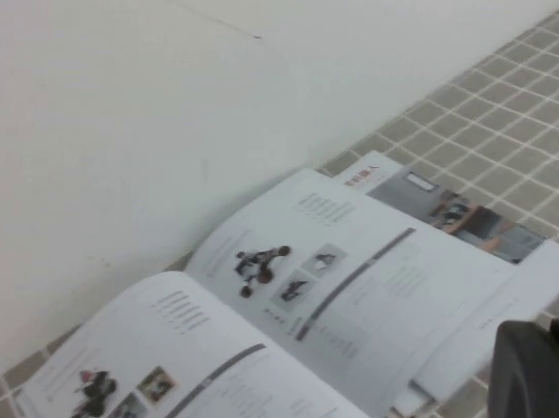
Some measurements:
From the lens, point (18, 381) is about 63.9 cm away.
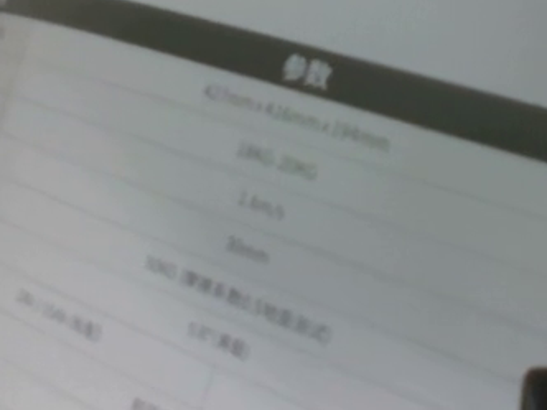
From the lens, point (389, 377) is about 15.4 cm away.
